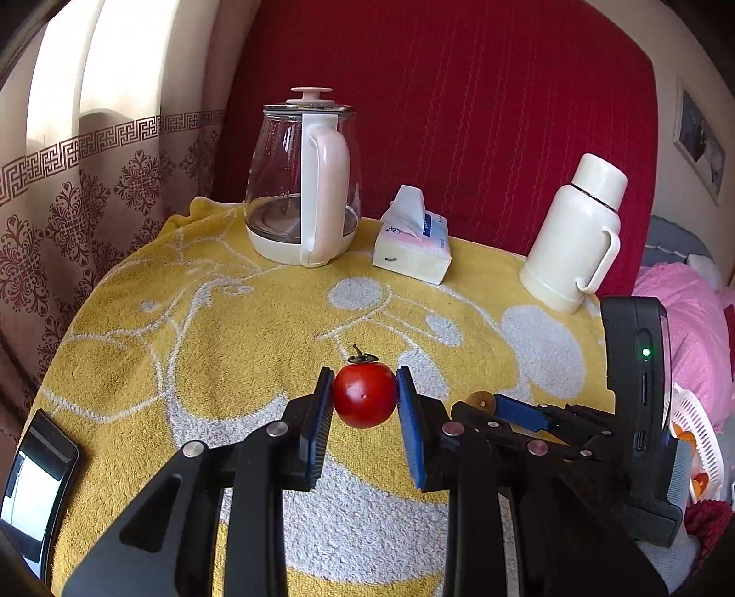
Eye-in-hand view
Q1. Tell me if the red tomato @ x=365, y=401 is nearer to the camera than 60 mm. Write 1 for yes and 0 for no.
A1. 0

Q2. Does the point at x=372, y=369 fall at a range of less than 240 mm from the camera? Write 1 for yes and 0 for no.
A2. 1

Q3. For the log: distance between the red tomato @ x=365, y=401 and the point at x=289, y=353, in mm? Leave out the unit.
A3. 128

Q4. Distance of the table @ x=193, y=349 from the lens, in mm? Leave out the unit.
A4. 195

Q5. How far does the camera sit from the point at x=231, y=274, in mm? Leave out the unit.
A5. 282

Q6. Which is closer to the camera if you compare the point at x=289, y=353 and the point at x=318, y=250?
A6. point at x=289, y=353

